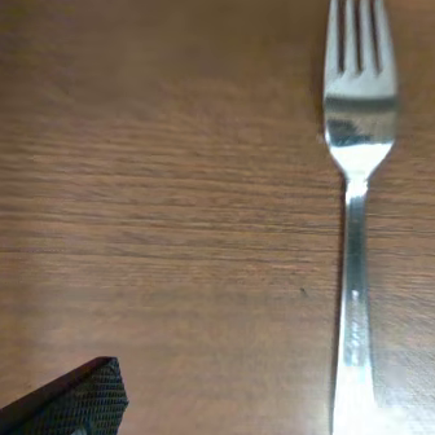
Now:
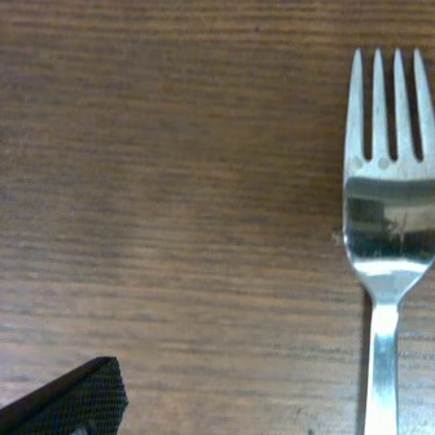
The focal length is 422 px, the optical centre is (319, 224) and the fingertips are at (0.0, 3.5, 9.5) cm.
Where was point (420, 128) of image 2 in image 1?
[379, 50]
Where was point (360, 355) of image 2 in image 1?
[339, 229]
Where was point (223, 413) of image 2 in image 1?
[236, 275]
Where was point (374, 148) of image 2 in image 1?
[346, 64]
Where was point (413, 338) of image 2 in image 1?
[378, 216]
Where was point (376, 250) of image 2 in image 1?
[348, 139]
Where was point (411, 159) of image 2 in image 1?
[372, 72]
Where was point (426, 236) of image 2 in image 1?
[384, 131]
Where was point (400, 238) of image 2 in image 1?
[365, 132]
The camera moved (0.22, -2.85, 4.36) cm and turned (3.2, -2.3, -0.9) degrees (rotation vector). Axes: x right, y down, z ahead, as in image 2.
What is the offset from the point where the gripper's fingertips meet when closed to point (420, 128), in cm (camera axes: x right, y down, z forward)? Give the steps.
Match in image 1: (379, 50)
Lens distortion: small
With the camera's turn undone = (379, 50) rotated by (-3.2, 2.3, 0.9) degrees = (397, 77)
Parallax in y = 77 - 128 = -51 px
Pixels from centre = 77 - 224 = -147 px
Depth = (focal length · move down - pixels from centre · move ahead) / parallax = (422 · (-2.85) - (-147) · 4.36) / (-51) = (-1202.7 - (-640.92)) / (-51) = -561.78 / (-51) = 11.0 cm
Right of the camera = (x - centre x) · depth / focal length = (420 - 319) · 11.0 / 422 = 2.6 cm
Down from the camera = (y - centre y) · depth / focal length = (128 - 224) · 11.0 / 422 = -2.5 cm
Offset = (right, down, depth) - fingertips = (2.6, -2.5, 11.0) - (0.0, 3.5, 9.5) = (2.6, -6.0, 1.5) cm
Would closing now pinch that exact spot? no
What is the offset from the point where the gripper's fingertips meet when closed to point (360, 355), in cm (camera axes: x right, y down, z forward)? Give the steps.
Match in image 1: (339, 229)
Lens distortion: small
With the camera's turn undone = (339, 229) rotated by (-3.2, 2.3, 0.9) degrees = (356, 253)
Parallax in y = 253 - 355 = -102 px
Pixels from centre = 253 - 224 = 29 px
Depth = (focal length · move down - pixels from centre · move ahead) / parallax = (422 · (-2.85) - 29 · 4.36) / (-102) = (-1202.7 - 126.44) / (-102) = -1329.14 / (-102) = 13.0 cm
Right of the camera = (x - centre x) · depth / focal length = (360 - 319) · 13.0 / 422 = 1.3 cm
Down from the camera = (y - centre y) · depth / focal length = (355 - 224) · 13.0 / 422 = 4.0 cm
Offset = (right, down, depth) - fingertips = (1.3, 4.0, 13.0) - (0.0, 3.5, 9.5) = (1.3, 0.5, 3.5) cm
Would closing now pinch that exact spot? no
